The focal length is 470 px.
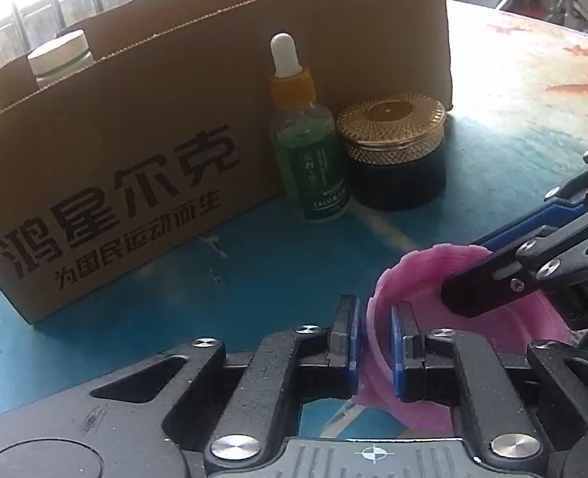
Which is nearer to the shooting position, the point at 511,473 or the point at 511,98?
the point at 511,473

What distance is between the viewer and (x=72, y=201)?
213mm

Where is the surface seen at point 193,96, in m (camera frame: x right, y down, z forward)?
(-0.050, -0.067, 0.216)

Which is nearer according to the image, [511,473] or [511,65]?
[511,473]

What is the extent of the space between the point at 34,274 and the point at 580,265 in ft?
0.791

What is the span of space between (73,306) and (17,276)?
38 millimetres

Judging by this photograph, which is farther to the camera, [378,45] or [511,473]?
[378,45]

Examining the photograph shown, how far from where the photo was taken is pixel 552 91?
0.296 meters

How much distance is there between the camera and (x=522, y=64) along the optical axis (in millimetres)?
338

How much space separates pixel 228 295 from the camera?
0.225 m

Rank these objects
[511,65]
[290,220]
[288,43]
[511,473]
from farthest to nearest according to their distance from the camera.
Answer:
[511,65] → [290,220] → [288,43] → [511,473]

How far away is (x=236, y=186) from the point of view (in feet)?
0.835

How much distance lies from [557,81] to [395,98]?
163 mm

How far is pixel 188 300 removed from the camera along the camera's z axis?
22.8cm

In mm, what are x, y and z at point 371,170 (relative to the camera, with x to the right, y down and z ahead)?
(38, -34, 230)

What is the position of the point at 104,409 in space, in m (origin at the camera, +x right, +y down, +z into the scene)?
(-0.032, 0.028, 0.070)

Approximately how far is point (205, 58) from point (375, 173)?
0.330 ft

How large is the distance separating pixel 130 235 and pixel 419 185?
0.498ft

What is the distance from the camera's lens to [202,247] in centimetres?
25.5

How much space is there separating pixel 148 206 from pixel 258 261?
0.210 feet

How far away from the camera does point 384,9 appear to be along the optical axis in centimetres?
23.3

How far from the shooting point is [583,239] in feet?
0.373

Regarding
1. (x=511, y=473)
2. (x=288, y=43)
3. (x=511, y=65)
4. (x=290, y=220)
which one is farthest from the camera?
(x=511, y=65)
